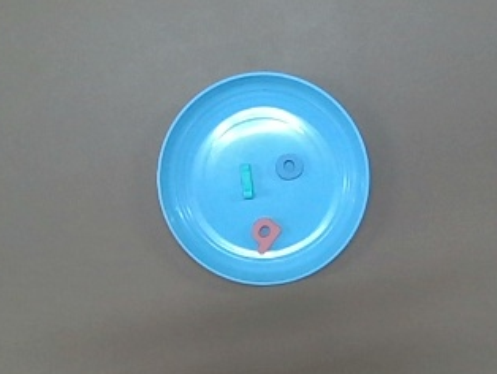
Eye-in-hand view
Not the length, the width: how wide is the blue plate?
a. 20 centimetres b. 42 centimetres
a.
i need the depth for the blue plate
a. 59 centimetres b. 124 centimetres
a.
